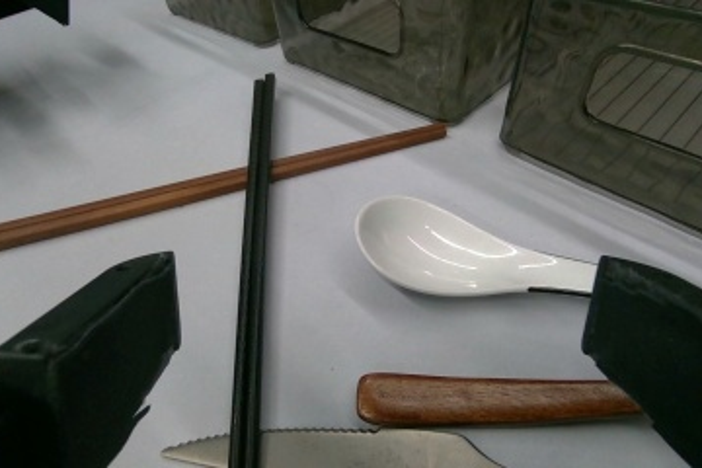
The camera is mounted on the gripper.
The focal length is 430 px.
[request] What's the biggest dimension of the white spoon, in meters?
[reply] 0.070 m
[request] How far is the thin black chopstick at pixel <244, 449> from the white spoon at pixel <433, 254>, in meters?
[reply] 0.097 m
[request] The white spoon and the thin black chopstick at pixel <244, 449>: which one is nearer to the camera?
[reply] the thin black chopstick
